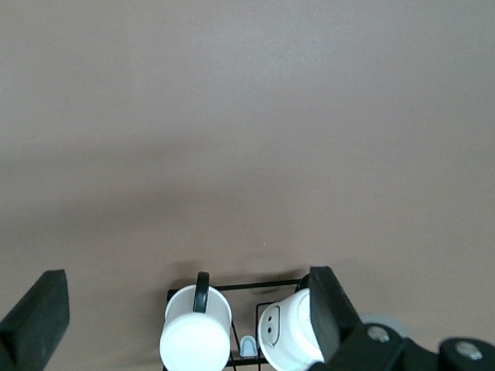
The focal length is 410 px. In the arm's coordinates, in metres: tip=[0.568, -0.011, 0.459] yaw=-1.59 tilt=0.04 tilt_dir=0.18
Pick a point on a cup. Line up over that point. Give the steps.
Cup: pixel (196, 331)
Spot straight below the gripper: (209, 141)
Error right in the picture ≈ -0.014 m
Error up in the picture ≈ -0.203 m
Picture right, in the arm's axes = (cos(yaw), sin(yaw)) = (cos(-1.59), sin(-1.59)) = (-0.019, -1.000)
Picture up, in the arm's axes = (-sin(yaw), cos(yaw)) = (1.000, -0.019)
Move = error right × picture right + error up × picture up = -0.014 × (-0.019, -1.000) + (-0.203) × (1.000, -0.019) = (-0.203, 0.018) m
Goal = tip + move = (0.568, -0.011) + (-0.203, 0.018) = (0.365, 0.007) m
Distance to move = √((-0.203)² + 0.018²) = 0.204 m
Lined up already (within 0.02 m)? 0.204 ≥ 0.02, so no
